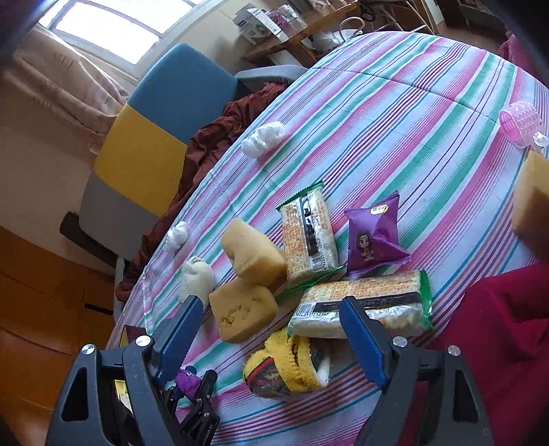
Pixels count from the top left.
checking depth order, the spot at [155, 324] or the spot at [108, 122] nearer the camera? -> The spot at [155, 324] is in front.
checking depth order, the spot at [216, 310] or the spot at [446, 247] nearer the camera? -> The spot at [446, 247] is in front.
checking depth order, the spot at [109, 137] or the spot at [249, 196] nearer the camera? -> The spot at [249, 196] is in front.
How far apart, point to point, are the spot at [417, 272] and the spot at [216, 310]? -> Close to 0.199 metres.
